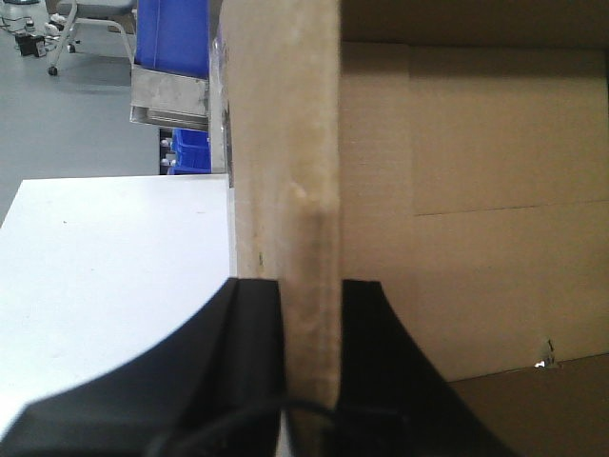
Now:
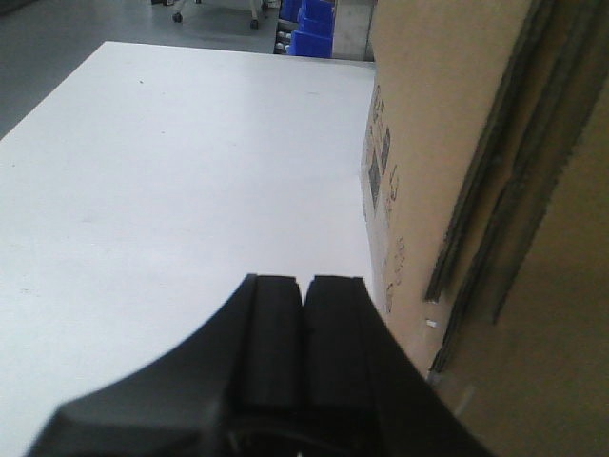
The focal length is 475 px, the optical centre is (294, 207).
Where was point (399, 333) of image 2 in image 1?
hidden
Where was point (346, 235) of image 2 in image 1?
hidden
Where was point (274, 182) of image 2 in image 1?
[181, 301]
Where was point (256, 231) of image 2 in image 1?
hidden
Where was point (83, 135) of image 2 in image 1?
[31, 281]
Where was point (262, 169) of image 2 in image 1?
[171, 292]
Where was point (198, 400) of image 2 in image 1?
on the gripper
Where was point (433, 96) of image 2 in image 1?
hidden
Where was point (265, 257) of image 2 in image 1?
hidden
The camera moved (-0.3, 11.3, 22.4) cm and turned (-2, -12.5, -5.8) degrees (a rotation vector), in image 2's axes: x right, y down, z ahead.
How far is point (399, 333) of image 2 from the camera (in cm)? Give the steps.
Same point in image 1: hidden, so can't triangulate
Depth by eye ≈ 21.0 cm
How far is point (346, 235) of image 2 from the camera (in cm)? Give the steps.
Same point in image 1: hidden, so can't triangulate
Depth by eye ≈ 36.3 cm
